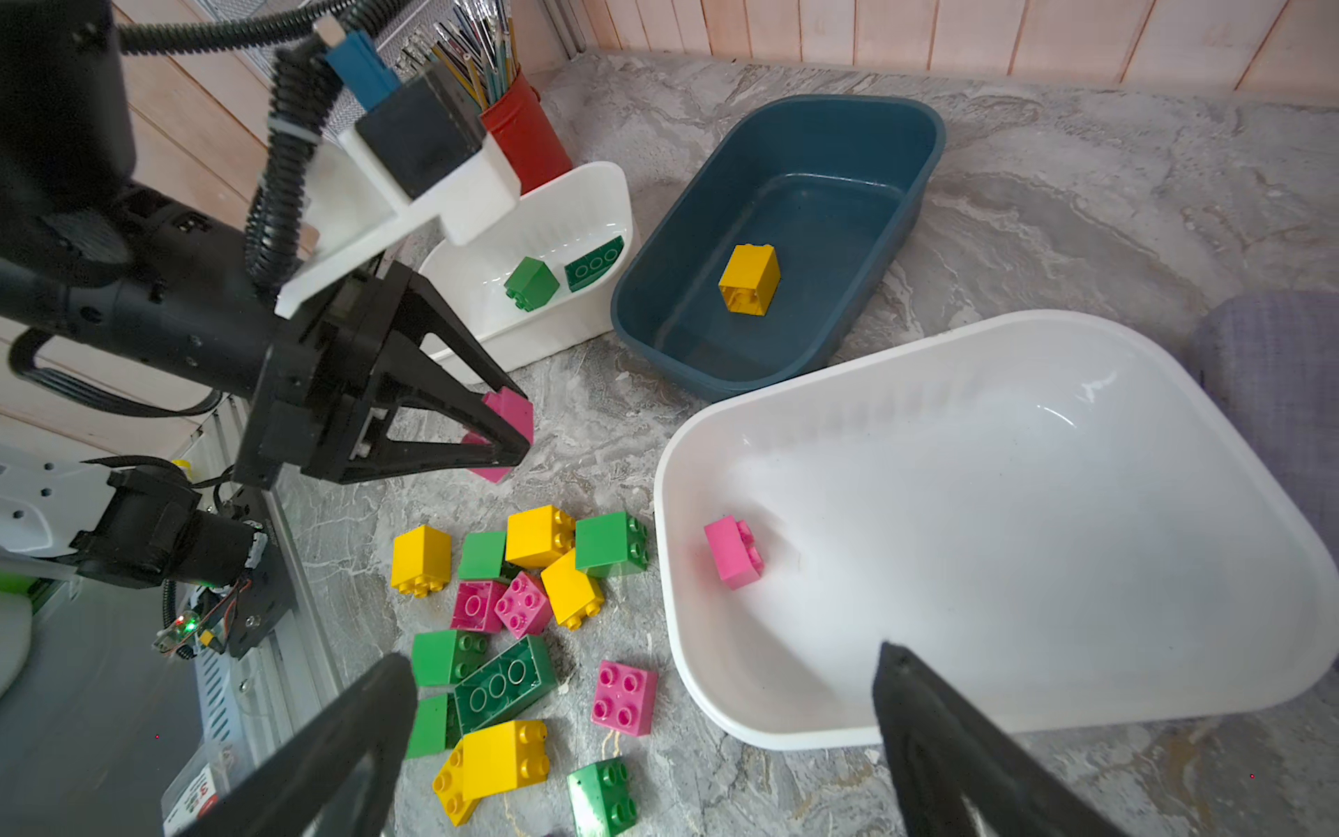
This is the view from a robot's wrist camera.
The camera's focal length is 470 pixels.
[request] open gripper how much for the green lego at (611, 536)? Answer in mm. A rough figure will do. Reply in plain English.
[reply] I'd estimate 48 mm.
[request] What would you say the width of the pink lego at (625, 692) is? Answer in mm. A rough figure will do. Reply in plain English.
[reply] My estimate is 35 mm.
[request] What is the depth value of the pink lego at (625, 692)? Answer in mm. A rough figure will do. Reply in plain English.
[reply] The depth is 274 mm.
